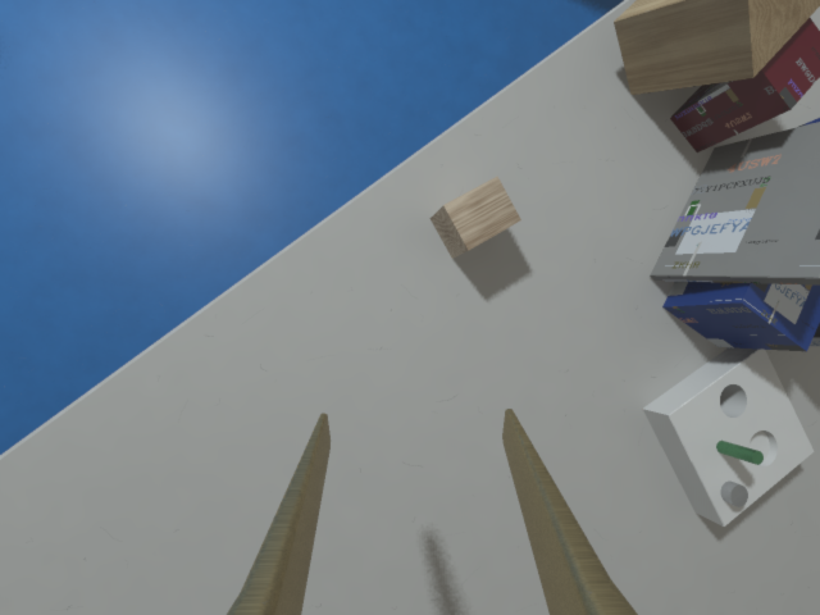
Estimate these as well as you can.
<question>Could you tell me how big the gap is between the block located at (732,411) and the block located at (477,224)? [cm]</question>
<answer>15 cm</answer>
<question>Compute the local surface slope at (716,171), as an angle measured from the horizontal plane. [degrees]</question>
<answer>76°</answer>
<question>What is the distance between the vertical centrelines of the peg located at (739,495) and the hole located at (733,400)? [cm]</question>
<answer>6 cm</answer>
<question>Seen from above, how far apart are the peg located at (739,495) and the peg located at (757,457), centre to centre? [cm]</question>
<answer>3 cm</answer>
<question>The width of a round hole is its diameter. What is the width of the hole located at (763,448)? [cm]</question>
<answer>2 cm</answer>
